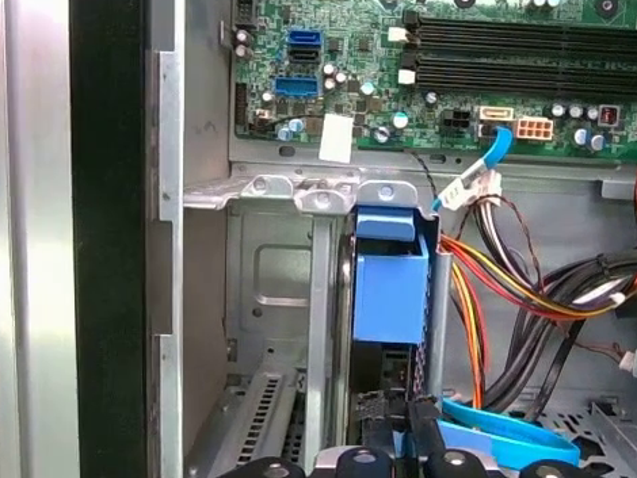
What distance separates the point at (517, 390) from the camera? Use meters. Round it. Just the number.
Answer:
0.25
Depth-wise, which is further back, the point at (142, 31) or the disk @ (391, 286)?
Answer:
disk @ (391, 286)
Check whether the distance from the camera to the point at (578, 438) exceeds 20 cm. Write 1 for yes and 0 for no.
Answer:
1
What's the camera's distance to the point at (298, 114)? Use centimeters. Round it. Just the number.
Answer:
29
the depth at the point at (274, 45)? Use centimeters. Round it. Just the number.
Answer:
28
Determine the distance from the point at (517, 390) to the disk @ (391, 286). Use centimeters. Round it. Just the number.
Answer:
13
